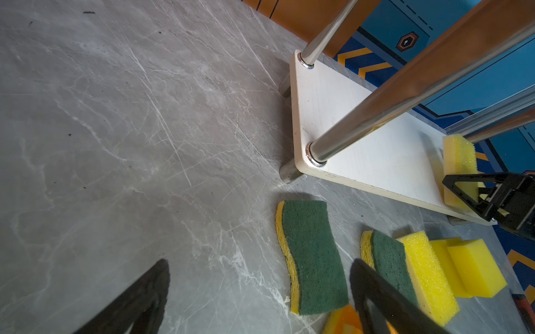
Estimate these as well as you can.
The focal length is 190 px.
<question>Does the green sponge at 307,244 lie left or right of the jaws?</question>
<answer>right</answer>
<question>What left-right and up-down translation of the end effector aligns it with the thin metal rod at 413,86, leaving depth alone? Round it.</question>
<answer>right by 11 cm, up by 7 cm</answer>
<question>What left-right shift would put the TCP in line with the coarse yellow sponge at 459,150? Round it.</question>
<answer>right by 36 cm</answer>
<question>How far away from the viewer does the green sponge at 307,244 sit? Round it.</question>
<answer>22 cm</answer>
